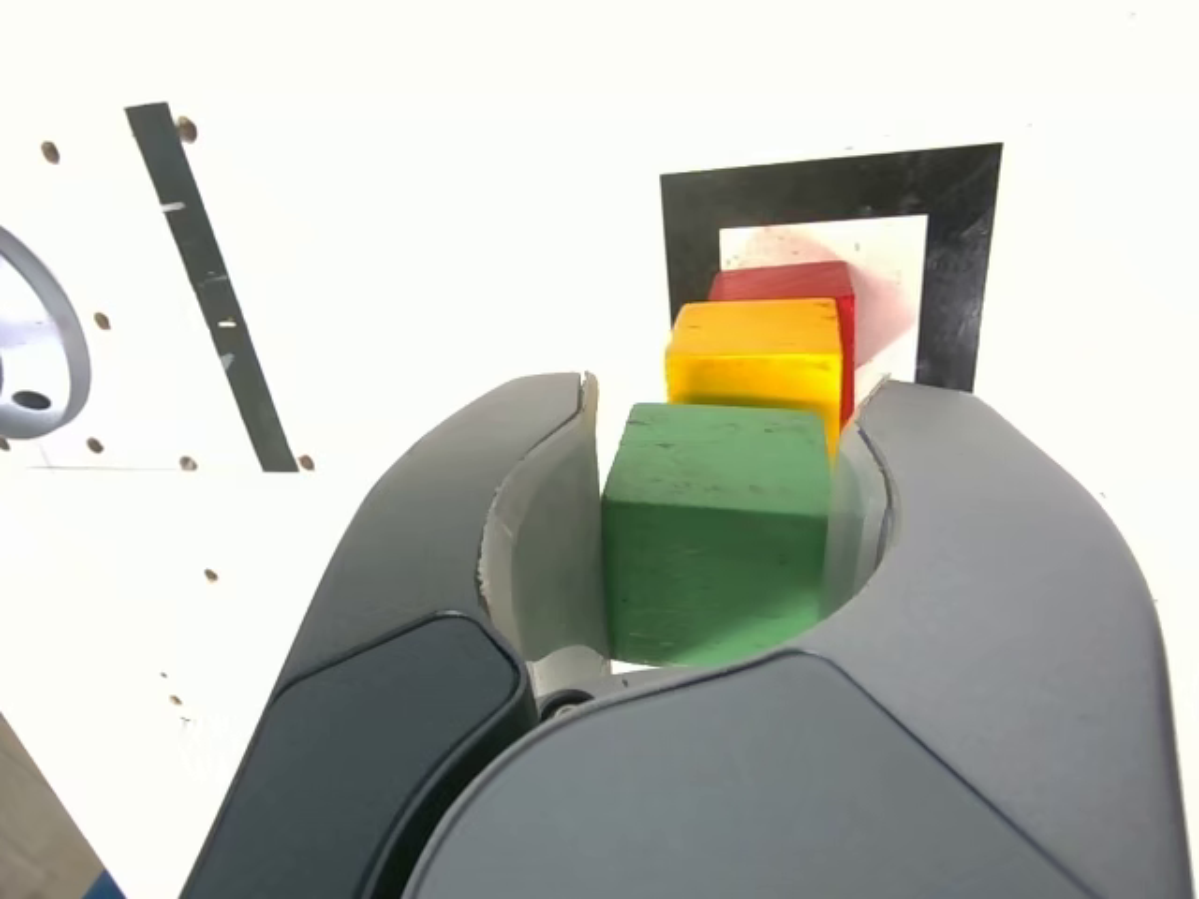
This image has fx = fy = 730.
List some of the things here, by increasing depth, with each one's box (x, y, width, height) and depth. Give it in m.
yellow wooden block: [667, 300, 176, 155], 0.166 m
red wooden block: [708, 260, 148, 163], 0.218 m

